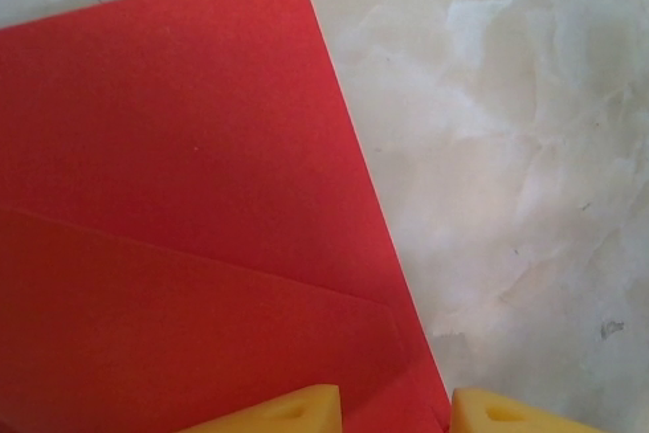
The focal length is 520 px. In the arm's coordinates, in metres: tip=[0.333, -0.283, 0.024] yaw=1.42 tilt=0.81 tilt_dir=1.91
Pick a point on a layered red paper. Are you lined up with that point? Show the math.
Layered red paper: at (187, 262)
Spot straight below the gripper: (377, 400)
Error right in the image ≈ -0.034 m
Error up in the image ≈ 0.030 m
Image right, in the arm's axes = (cos(yaw), sin(yaw)) = (cos(1.42), sin(1.42)) = (0.150, 0.989)
Image up, in the arm's axes = (-sin(yaw), cos(yaw)) = (-0.989, 0.150)
Move = error right × image right + error up × image up = -0.034 × (0.150, 0.989) + 0.030 × (-0.989, 0.150) = (-0.035, -0.029) m
Target = tip + move = (0.333, -0.283) + (-0.035, -0.029) = (0.298, -0.312) m
Distance to move = √((-0.035)² + (-0.029)²) = 0.045 m
Lined up (within 0.02 m)? 0.045 ≥ 0.02, so no
